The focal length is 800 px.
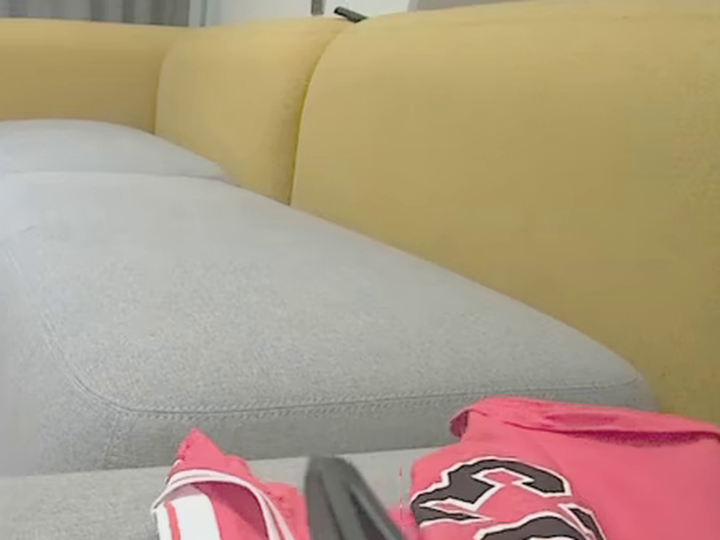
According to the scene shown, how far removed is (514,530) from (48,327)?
517 mm

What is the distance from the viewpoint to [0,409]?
2.439 feet

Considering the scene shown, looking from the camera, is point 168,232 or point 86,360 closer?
point 86,360

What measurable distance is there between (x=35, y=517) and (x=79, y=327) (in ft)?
1.230

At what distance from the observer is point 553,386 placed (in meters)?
0.738

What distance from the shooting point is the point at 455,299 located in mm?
872

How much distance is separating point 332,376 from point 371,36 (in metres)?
1.006

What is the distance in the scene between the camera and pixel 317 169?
5.352 ft

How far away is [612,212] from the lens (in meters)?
0.949

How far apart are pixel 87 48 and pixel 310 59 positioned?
4.178ft

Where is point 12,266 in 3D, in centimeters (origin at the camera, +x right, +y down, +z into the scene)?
(-40.2, -1.3, 89.6)

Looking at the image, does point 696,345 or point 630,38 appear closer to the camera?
point 696,345

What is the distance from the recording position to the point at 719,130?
85.0cm

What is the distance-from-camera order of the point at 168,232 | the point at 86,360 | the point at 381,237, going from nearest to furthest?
1. the point at 86,360
2. the point at 168,232
3. the point at 381,237

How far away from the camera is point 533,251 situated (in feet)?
3.444

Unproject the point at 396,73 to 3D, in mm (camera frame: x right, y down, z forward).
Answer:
(46, -305, 1398)

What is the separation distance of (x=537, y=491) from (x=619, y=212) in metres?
0.650

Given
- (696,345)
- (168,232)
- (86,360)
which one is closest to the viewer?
(86,360)

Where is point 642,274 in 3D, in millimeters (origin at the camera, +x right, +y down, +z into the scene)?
(270, 11, 902)

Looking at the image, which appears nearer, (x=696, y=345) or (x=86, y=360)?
(x=86, y=360)

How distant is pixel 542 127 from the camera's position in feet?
3.491

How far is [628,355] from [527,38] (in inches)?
17.64

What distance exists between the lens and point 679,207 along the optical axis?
87.5 cm
